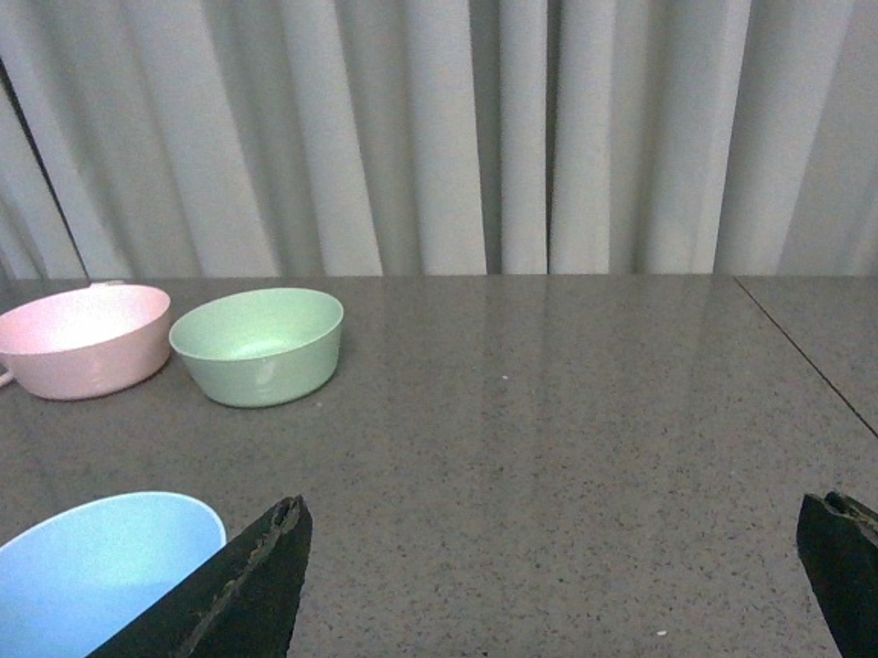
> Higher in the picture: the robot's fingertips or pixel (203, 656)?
the robot's fingertips
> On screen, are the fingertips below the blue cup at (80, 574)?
no
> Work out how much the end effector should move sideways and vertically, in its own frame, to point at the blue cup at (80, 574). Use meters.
left: 0.158 m, down: 0.105 m
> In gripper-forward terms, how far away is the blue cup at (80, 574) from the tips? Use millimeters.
around 77 mm
